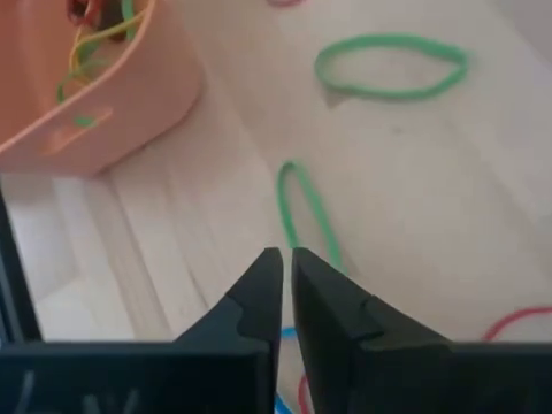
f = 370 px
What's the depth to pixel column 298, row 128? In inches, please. about 8.2 inches
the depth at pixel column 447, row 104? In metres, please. about 0.190 metres
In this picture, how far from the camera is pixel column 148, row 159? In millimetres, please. about 233 millimetres
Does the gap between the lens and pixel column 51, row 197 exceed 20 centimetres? yes
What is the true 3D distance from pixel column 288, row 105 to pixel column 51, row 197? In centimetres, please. about 17.6 centimetres
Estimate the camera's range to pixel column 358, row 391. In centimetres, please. about 6.5 centimetres
